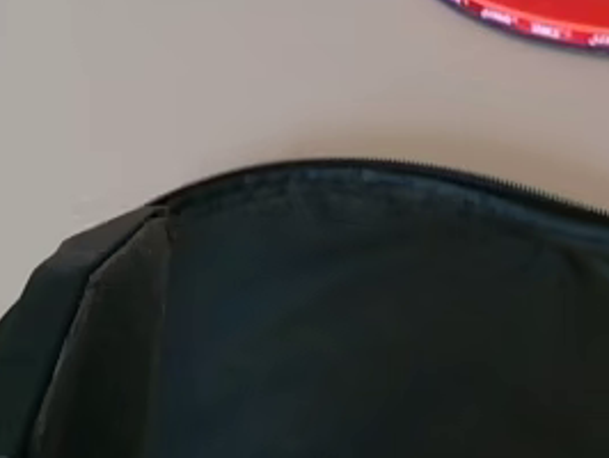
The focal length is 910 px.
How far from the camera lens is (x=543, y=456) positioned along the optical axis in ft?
0.750

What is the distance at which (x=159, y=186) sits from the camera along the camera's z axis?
315 millimetres

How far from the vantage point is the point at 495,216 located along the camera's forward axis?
0.286 metres

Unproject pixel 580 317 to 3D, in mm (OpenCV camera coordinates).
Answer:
(80, 25, 258)

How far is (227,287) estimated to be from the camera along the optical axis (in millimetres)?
275

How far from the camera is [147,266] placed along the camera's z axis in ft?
0.387

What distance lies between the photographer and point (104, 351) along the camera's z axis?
9.9 centimetres

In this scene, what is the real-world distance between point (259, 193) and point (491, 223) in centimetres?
7.6

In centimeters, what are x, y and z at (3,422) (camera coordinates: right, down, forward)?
(-2.6, 1.7, 8.1)

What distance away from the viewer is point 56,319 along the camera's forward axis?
94 millimetres

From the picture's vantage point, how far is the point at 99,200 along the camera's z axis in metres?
0.312

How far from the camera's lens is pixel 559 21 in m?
0.349

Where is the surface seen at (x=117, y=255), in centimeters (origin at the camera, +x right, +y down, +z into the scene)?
(-2.2, 0.3, 10.7)
